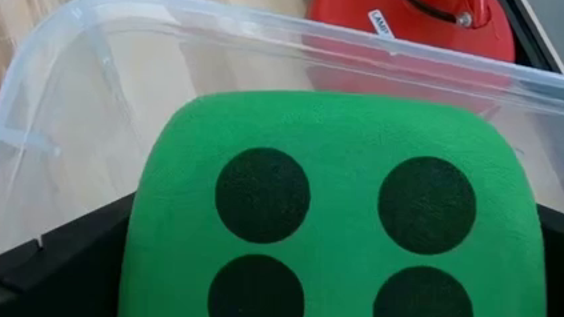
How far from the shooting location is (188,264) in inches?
2.79

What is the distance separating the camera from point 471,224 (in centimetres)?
7.2

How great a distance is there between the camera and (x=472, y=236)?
0.235 ft

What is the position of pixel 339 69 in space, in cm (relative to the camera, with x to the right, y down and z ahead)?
(1.9, -2.9, 14.0)

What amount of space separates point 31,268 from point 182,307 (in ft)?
0.076

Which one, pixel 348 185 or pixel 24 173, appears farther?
pixel 24 173

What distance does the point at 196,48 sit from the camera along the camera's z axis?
13.6cm

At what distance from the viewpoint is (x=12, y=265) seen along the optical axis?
6.6 centimetres

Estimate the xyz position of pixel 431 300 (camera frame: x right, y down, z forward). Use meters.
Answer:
(0.024, 0.023, 0.071)

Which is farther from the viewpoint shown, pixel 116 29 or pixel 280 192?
pixel 116 29

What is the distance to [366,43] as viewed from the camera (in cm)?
13.7

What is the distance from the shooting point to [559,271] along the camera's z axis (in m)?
0.081

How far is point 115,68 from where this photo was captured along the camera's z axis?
0.443ft

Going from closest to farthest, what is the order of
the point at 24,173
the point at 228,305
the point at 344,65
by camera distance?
1. the point at 228,305
2. the point at 24,173
3. the point at 344,65

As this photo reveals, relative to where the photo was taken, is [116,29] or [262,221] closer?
[262,221]

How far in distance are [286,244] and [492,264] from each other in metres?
0.034

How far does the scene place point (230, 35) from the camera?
132 millimetres

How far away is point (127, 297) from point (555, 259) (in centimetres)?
7.8

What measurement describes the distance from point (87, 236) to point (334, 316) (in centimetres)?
4.5

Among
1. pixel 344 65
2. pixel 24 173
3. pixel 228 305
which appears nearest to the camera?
pixel 228 305

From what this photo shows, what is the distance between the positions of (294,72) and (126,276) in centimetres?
9.1

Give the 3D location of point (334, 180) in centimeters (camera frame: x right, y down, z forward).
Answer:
(0.9, 0.3, 7.1)

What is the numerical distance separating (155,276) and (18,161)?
6.8 cm
